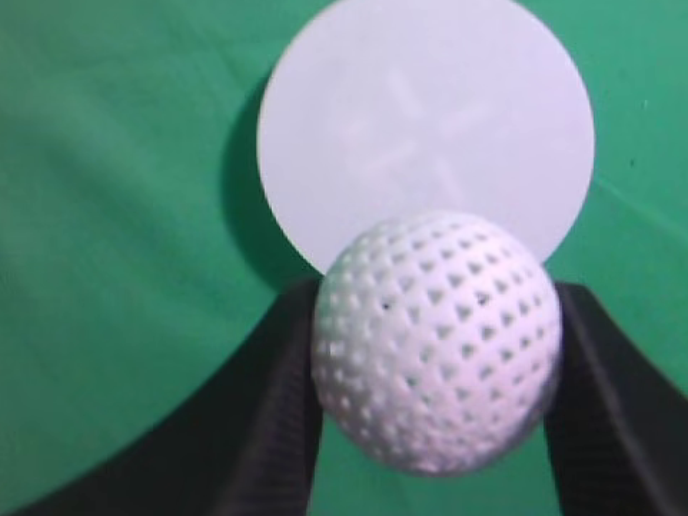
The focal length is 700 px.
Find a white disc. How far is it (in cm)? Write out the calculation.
Position in the image: (425, 95)
Edges: (259, 129), (590, 112)
Apparent size = √((590 - 259)² + (129 - 112)²) = 331 px
True size ≈ 11.8 cm
Distance = focal length · true size / apparent size = 700 · 11.8 / 331 = 25.0 cm
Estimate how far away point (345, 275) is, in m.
0.100
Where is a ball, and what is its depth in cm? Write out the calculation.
Position in the image: (435, 355)
Edges: (436, 212), (436, 475)
Apparent size = 475 - 212 = 263 px
True size ≈ 3.6 cm
Distance = focal length · true size / apparent size = 700 · 3.6 / 263 = 9.6 cm
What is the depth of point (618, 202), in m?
0.244
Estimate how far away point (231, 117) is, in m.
0.267
